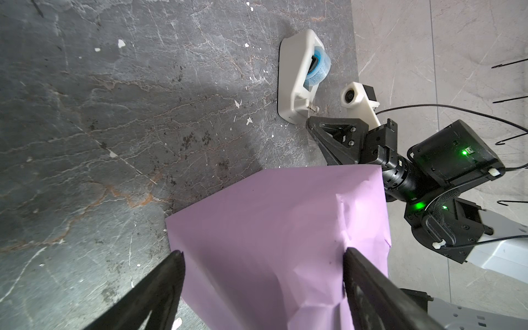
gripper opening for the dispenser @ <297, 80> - 0.068 meters
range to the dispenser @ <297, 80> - 0.255 meters
